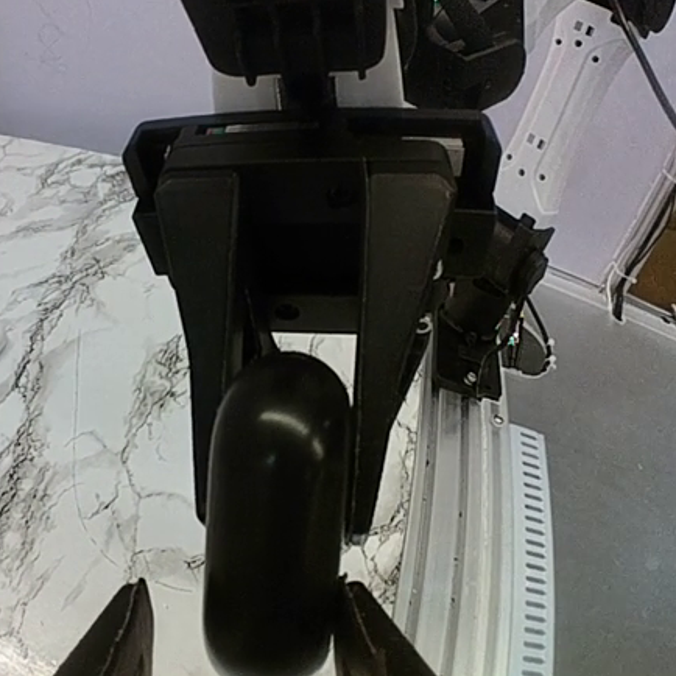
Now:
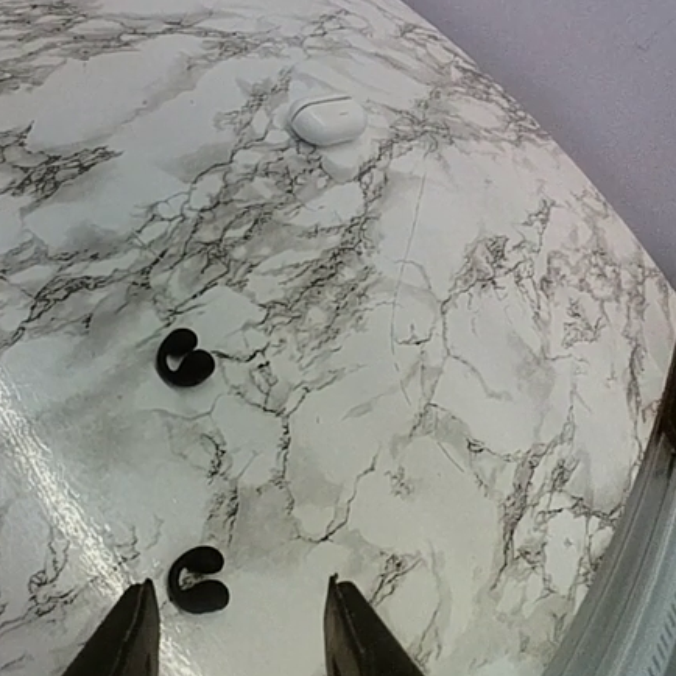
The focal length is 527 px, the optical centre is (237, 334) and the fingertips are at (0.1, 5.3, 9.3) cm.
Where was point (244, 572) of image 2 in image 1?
out of view
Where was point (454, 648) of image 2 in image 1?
out of view
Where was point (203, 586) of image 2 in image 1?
out of view
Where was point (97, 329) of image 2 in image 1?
out of view
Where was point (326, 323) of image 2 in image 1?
[21, 540]
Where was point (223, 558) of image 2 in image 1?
out of view
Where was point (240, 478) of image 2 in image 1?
out of view
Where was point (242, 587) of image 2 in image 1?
out of view
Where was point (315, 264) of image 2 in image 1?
out of view
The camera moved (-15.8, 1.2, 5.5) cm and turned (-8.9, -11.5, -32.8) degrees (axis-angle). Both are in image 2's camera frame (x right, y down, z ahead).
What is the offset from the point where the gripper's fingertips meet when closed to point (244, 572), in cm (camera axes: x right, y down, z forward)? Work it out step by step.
In image 1: out of view, so can't triangulate
Depth ≈ 20.0 cm
Right of the camera ≈ 0.3 cm
Down from the camera ≈ 9.7 cm
Offset = (right, down, depth) − fingertips = (0.3, 9.7, 20.0) − (0.1, 5.3, 9.3) = (0.2, 4.4, 10.7) cm
Between the fingers? no
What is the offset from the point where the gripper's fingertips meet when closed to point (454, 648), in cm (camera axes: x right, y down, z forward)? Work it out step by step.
In image 1: out of view, so can't triangulate
Depth ≈ 20.9 cm
Right of the camera ≈ 10.5 cm
Down from the camera ≈ 15.2 cm
Offset = (right, down, depth) − fingertips = (10.5, 15.2, 20.9) − (0.1, 5.3, 9.3) = (10.4, 9.9, 11.6) cm
Between the fingers? no
